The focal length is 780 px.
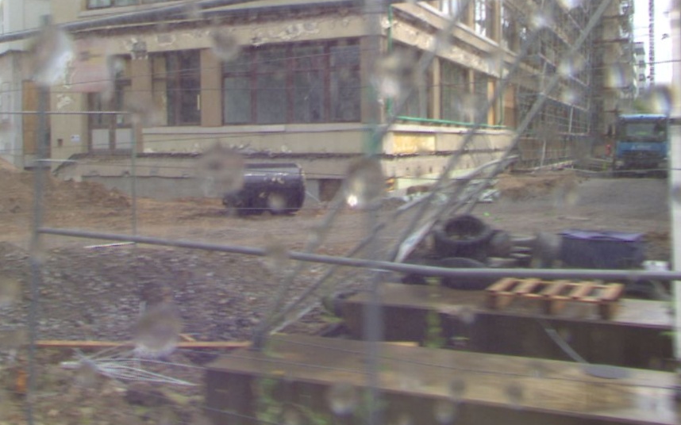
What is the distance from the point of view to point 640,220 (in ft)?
57.4

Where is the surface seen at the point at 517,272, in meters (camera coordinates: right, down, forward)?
(1.39, 0.44, 6.36)

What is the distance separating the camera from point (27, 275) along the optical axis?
7.19m

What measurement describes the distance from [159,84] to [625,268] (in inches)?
890

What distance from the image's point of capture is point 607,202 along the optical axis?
22884 millimetres

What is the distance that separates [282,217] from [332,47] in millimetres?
8557

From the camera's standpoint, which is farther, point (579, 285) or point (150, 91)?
point (150, 91)

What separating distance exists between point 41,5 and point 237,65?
17.3 meters

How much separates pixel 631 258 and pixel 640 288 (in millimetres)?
882

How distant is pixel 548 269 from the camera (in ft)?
19.7

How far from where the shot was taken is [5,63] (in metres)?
40.1

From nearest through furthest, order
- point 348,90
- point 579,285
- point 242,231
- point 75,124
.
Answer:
point 579,285 < point 242,231 < point 75,124 < point 348,90

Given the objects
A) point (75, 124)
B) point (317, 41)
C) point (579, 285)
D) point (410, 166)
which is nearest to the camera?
point (579, 285)

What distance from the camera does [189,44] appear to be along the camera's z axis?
85.8 feet

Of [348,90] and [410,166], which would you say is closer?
[410,166]

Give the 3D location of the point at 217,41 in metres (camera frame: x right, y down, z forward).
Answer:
(-4.15, -5.54, 25.70)

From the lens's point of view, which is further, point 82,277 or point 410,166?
point 410,166

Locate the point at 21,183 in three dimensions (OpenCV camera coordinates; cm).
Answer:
(-784, -67, 1857)

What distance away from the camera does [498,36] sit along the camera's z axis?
131 feet

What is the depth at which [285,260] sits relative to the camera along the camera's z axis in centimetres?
1055

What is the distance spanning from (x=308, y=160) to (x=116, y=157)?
25.7ft

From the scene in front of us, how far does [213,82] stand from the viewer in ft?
85.4

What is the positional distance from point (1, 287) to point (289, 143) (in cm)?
1811
